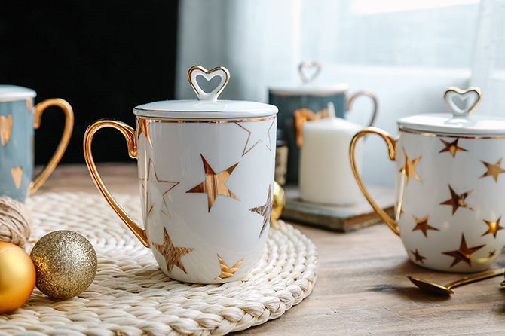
Before I do anything, I need to know how wide the white ceramic mug at [200, 181] is. (in cm) Don't use digits.
eleven centimetres
Could a parallel gripper set to 3 centimetres close around the white pillar candle at [329, 161]? Yes or no?
no
Before I go further, how long is the mug lid at [206, 102] in cm? Don't use digits.
nine centimetres
